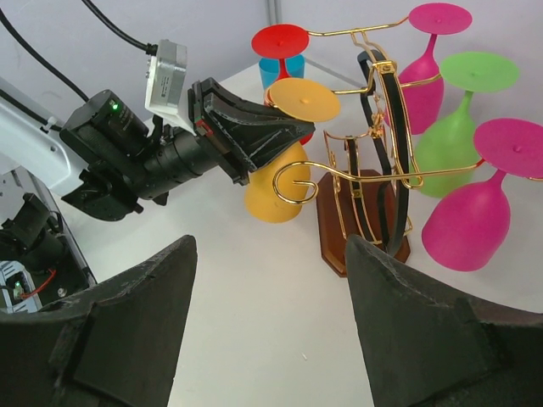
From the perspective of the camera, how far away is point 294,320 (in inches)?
18.63

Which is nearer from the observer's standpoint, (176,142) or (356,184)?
(176,142)

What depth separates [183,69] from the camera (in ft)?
0.882

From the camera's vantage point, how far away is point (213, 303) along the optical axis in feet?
1.636

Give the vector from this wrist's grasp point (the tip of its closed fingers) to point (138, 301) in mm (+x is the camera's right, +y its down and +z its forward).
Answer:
(-33, 8, -66)

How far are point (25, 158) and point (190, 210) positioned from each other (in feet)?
1.006

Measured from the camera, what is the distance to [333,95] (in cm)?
35.2

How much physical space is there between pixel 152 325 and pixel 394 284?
0.225 feet

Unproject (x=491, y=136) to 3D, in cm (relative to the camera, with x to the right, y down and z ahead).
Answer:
(19.9, -6.1, 30.0)

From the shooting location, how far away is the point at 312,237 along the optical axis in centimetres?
55.6

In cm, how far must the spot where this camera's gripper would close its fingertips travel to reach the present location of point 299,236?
41.5

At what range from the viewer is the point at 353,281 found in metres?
0.134

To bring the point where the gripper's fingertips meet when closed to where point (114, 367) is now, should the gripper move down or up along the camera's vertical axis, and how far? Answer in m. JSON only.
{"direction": "down", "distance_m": 0.019}

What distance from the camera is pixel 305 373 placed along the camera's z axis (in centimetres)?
42.9

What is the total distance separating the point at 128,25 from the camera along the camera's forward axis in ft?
2.373

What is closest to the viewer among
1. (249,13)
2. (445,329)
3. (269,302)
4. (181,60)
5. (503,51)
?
(445,329)

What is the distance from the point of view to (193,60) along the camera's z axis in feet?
2.854

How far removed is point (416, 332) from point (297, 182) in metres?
0.318

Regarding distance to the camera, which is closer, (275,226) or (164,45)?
(164,45)

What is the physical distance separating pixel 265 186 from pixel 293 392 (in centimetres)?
26.2

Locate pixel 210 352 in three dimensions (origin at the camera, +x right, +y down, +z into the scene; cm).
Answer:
(-8.8, 20.6, 45.6)

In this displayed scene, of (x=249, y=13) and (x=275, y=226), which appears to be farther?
(x=249, y=13)

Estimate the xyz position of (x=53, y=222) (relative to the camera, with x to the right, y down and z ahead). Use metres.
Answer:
(-0.401, 0.035, 0.595)

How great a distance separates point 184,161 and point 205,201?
29.0 cm

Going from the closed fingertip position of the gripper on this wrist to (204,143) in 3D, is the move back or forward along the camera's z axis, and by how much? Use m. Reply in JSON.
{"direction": "forward", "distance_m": 0.166}

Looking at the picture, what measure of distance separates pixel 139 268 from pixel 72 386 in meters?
0.044

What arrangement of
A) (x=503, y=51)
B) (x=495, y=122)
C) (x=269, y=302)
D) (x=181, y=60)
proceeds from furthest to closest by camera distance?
(x=503, y=51) → (x=269, y=302) → (x=495, y=122) → (x=181, y=60)
